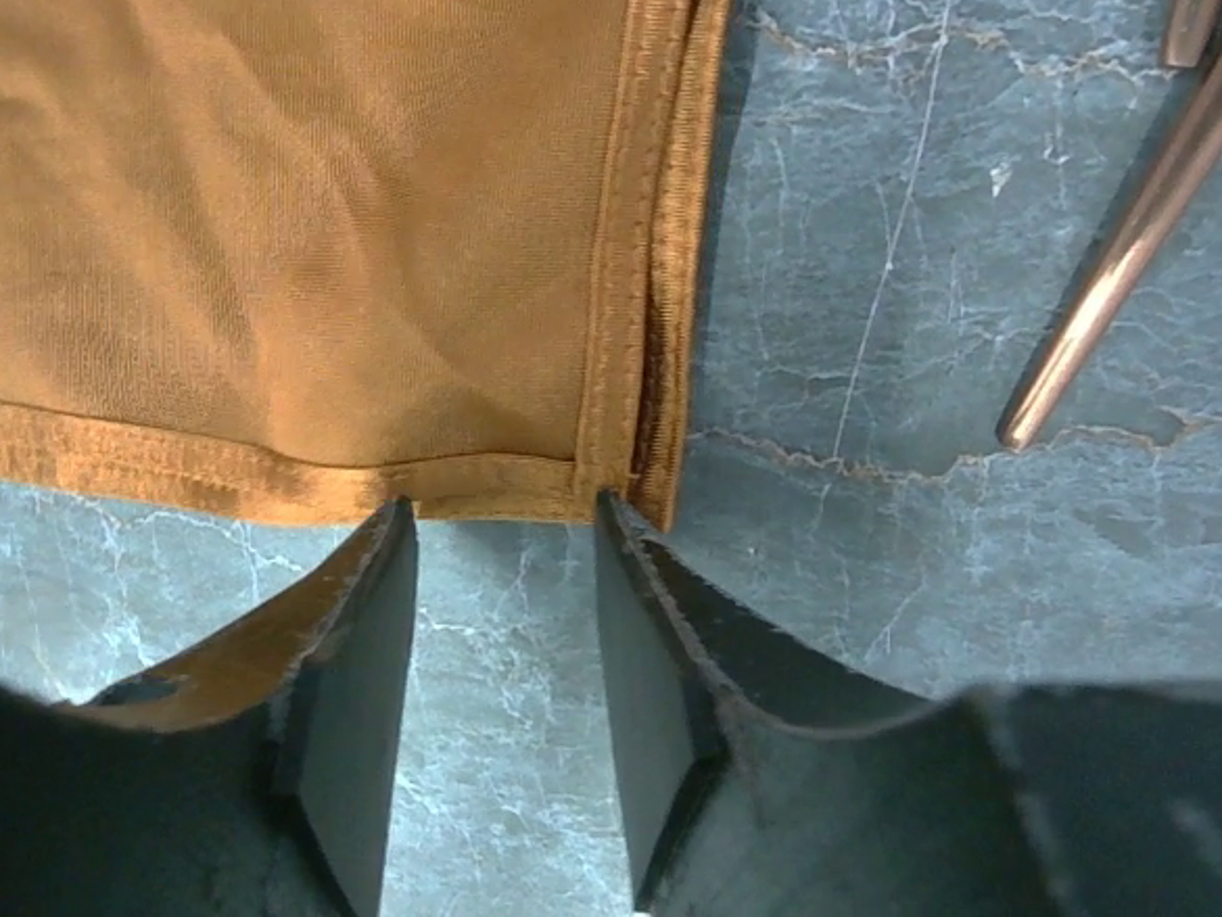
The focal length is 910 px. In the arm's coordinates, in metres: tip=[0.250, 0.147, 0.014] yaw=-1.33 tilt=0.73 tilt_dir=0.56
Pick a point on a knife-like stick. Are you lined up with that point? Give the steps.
Knife-like stick: at (1141, 237)
Where the gripper would land if it went straight down: (512, 511)
Gap right in the picture: about 0.088 m
Gap up in the picture: about 0.046 m
Picture right, in the arm's axes = (cos(yaw), sin(yaw)) = (cos(-1.33), sin(-1.33)) = (0.238, -0.971)
Picture up, in the arm's axes = (-sin(yaw), cos(yaw)) = (0.971, 0.238)
Move = gap right * picture right + gap up * picture up = 0.088 * (0.238, -0.971) + 0.046 * (0.971, 0.238) = (0.066, -0.074) m
New position = tip + move = (0.250, 0.147) + (0.066, -0.074) = (0.316, 0.073) m
Length of the move = sqrt(0.066^2 + (-0.074)^2) = 0.099 m
Lined up (within 0.02 m)? 0.099 >= 0.02, so no
